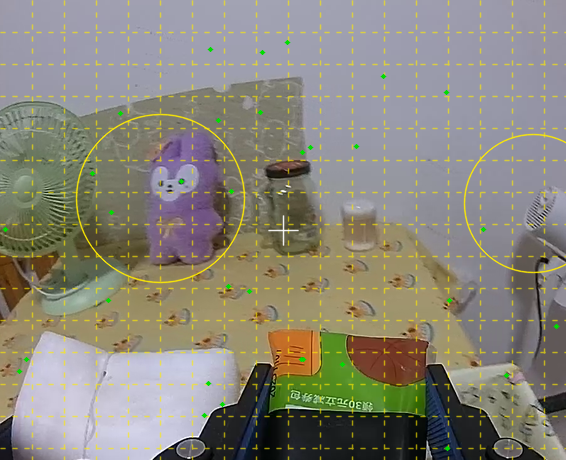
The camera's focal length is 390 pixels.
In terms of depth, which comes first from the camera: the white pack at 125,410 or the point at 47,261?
the white pack at 125,410
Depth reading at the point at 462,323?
80.0 centimeters
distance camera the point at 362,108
65.3 centimeters
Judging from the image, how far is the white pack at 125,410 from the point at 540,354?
106.3 centimeters
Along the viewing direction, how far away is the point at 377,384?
9.8 centimeters
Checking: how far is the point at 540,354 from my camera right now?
83.4 centimeters
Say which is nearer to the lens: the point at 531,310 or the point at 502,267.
the point at 531,310
